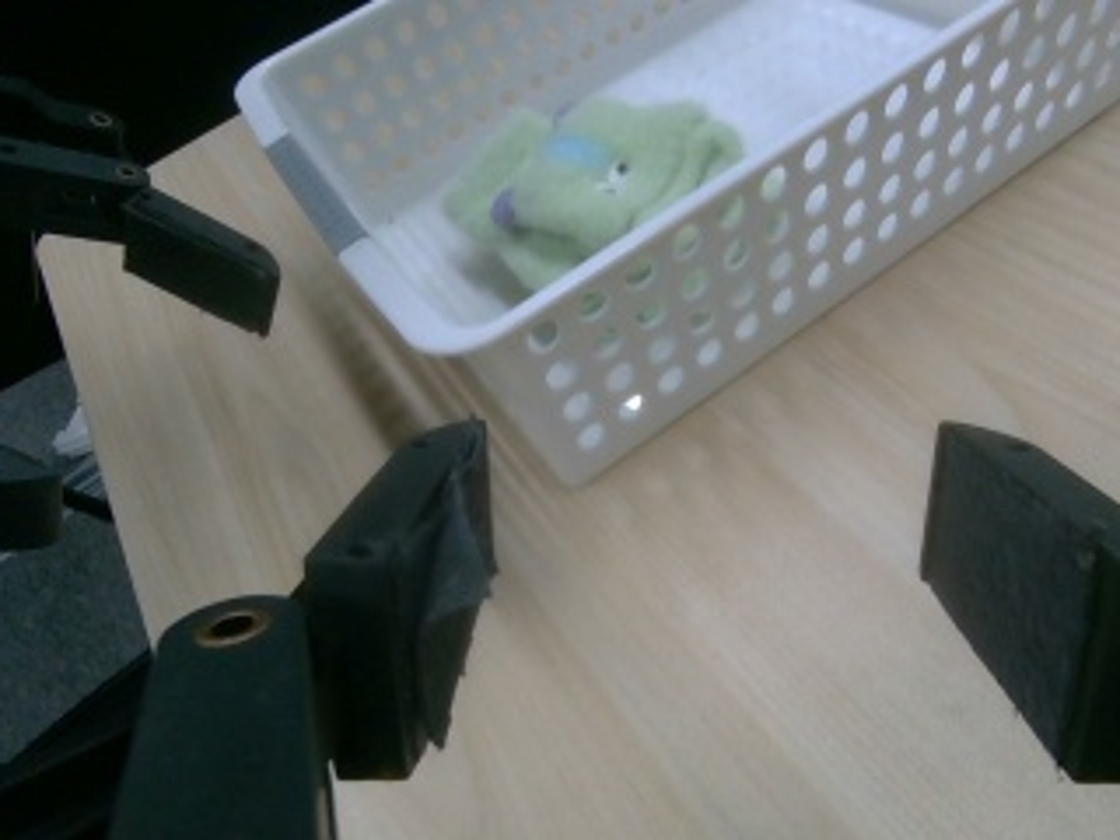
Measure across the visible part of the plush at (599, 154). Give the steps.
Actual size ≈ 9.0 cm
Edge pixels: (474, 236), (679, 102)
Size in the image = √((679 - 474)² + (236 - 102)²) = 245 px
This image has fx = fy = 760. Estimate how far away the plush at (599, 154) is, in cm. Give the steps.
Distance = focal length × actual size / size in the image = 760 × 9.0 / 245 = 27.9 cm
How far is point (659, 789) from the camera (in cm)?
18.9
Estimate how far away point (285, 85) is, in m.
0.304
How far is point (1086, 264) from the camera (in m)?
0.249
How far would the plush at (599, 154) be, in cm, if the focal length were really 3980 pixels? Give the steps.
Distance = focal length × actual size / size in the image = 3980 × 9.0 / 245 = 146.2 cm
